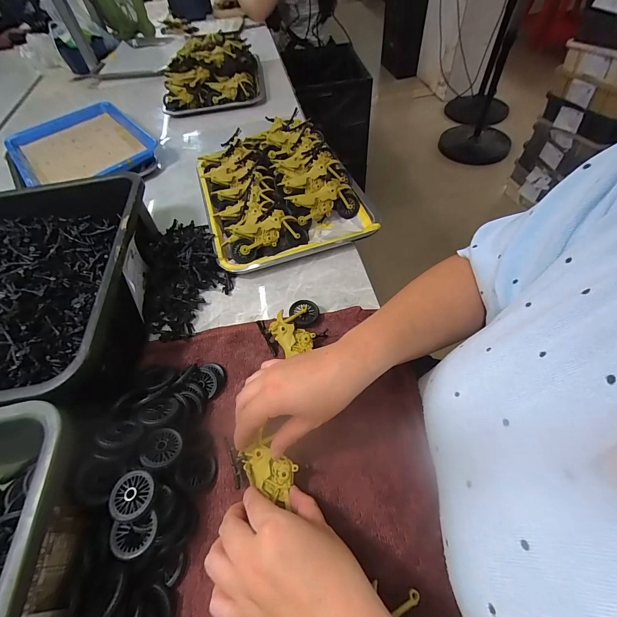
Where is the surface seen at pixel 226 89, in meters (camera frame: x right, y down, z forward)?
(-0.212, -0.564, 0.811)

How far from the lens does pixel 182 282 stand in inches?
18.17

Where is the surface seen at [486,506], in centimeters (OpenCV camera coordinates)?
(11.4, 12.6, 20.0)

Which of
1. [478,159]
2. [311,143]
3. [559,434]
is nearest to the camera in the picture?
[559,434]

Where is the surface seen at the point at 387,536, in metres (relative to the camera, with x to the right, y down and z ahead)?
(0.068, 0.196, 0.270)

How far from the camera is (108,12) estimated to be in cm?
123.7

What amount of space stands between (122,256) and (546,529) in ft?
1.491

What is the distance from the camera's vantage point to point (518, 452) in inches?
7.58

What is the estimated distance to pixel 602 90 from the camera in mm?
1168

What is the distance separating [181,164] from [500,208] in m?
1.870

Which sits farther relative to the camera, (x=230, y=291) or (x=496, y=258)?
(x=230, y=291)

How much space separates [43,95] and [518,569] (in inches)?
61.87

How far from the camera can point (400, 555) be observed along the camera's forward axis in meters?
0.260

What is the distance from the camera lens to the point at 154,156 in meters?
0.660

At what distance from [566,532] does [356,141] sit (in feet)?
4.871

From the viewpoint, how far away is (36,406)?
0.872ft

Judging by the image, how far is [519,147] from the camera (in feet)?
6.674

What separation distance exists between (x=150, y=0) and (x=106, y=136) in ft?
6.021

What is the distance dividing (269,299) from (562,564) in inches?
14.39

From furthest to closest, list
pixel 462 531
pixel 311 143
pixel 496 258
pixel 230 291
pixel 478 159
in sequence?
1. pixel 478 159
2. pixel 311 143
3. pixel 230 291
4. pixel 496 258
5. pixel 462 531

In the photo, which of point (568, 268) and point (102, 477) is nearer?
point (568, 268)

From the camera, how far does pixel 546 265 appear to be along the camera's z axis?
242mm

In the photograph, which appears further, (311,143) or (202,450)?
(311,143)
